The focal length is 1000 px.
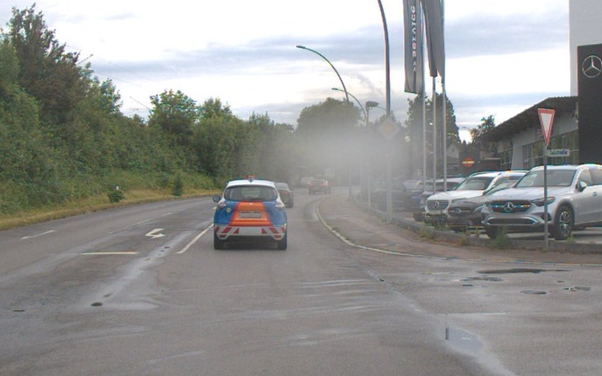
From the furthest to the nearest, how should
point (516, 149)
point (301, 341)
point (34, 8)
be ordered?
point (516, 149)
point (34, 8)
point (301, 341)

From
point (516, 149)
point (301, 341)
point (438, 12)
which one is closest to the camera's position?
point (301, 341)

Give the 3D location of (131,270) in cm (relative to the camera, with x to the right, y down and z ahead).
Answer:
(-306, 142, 1804)

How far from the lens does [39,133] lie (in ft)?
169

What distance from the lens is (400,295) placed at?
561 inches

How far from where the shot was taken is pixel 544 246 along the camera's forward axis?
2133cm

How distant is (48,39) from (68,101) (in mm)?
3519

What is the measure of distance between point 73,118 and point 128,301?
150 ft

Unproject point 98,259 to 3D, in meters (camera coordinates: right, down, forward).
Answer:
(-4.19, 1.42, 20.62)

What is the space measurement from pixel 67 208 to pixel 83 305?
36.6 meters

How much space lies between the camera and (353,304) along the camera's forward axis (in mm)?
13143

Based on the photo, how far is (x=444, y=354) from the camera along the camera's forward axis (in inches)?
366

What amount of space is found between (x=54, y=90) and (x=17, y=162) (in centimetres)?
1164

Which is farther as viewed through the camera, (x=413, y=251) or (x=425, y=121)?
(x=425, y=121)

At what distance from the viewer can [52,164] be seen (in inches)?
1900

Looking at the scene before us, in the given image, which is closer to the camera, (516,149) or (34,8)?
(34,8)

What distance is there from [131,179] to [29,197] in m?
24.1

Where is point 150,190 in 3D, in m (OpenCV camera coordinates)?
(-10.96, 0.17, 72.46)

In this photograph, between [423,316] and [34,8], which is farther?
[34,8]

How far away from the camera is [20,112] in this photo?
47.6 meters

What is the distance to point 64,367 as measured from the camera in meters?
8.42

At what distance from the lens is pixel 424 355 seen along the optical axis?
30.0 ft

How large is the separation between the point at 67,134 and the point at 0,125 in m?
11.8
